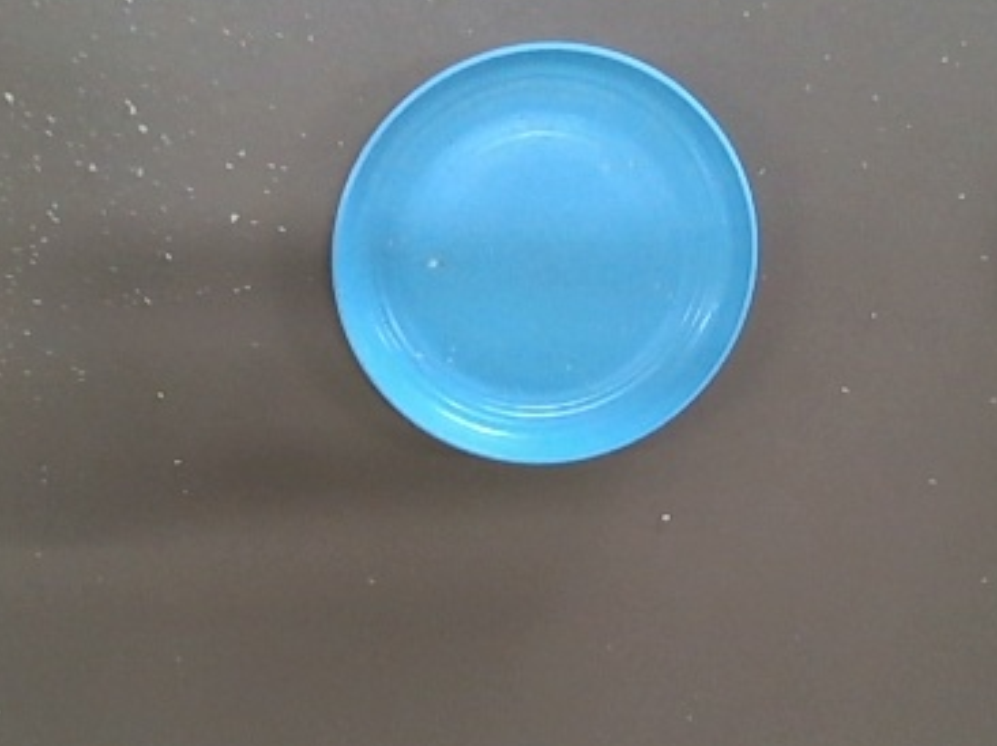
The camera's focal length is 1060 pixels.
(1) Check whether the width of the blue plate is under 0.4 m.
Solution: yes
